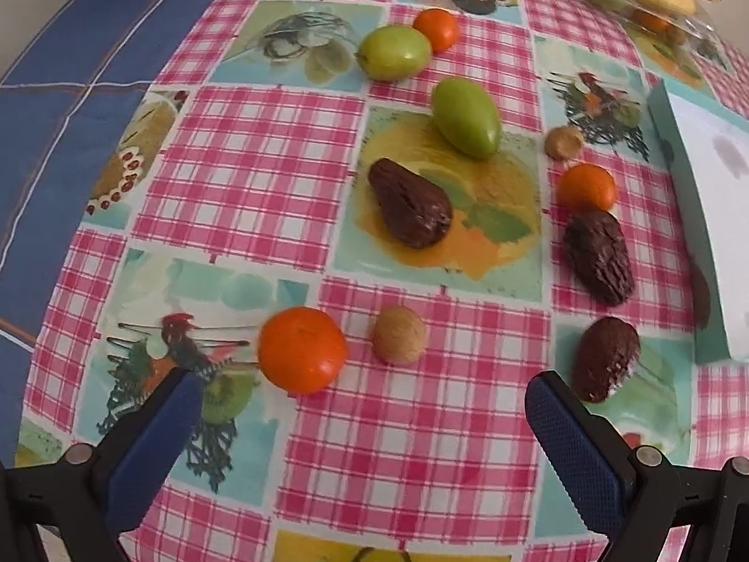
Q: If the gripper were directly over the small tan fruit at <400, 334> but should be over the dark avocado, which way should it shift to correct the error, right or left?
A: right
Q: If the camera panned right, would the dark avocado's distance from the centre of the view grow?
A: no
